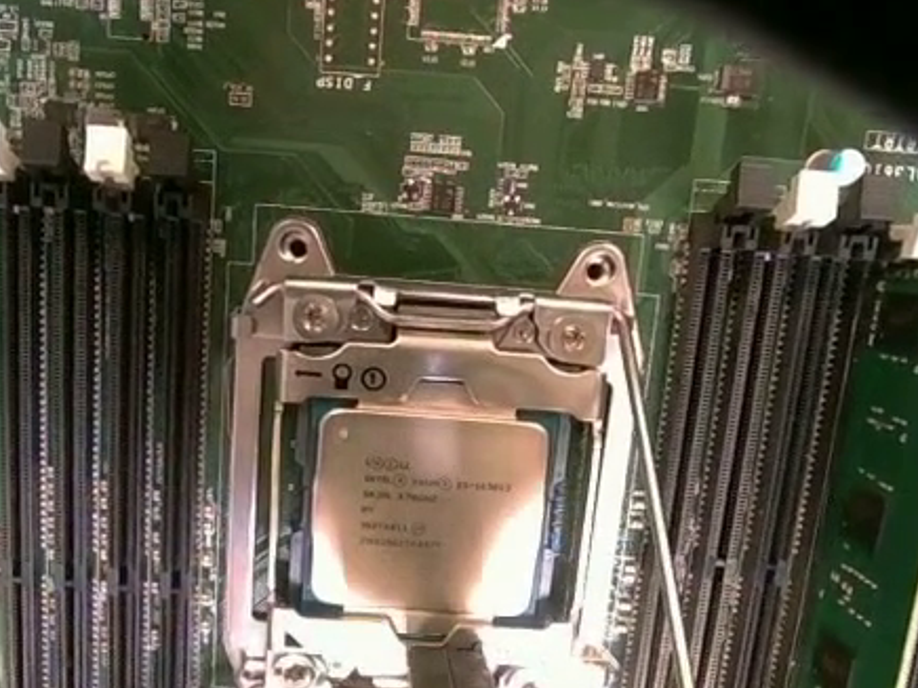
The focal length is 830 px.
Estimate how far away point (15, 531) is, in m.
0.162
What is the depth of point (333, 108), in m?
0.148
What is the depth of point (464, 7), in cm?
14.5
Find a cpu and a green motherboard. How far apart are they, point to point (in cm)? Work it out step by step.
Cpu: pixel (424, 510), depth ≈ 15.5 cm
Green motherboard: pixel (424, 163), depth ≈ 15.0 cm
Offset across the image ≈ 6.3 cm
Depth offset = 15.5 − 15.0 = 0.5 cm
Straight-line distance = √(offset across the image² + depth offset²) = √(6.3² + 0.5²) = 6.3 cm
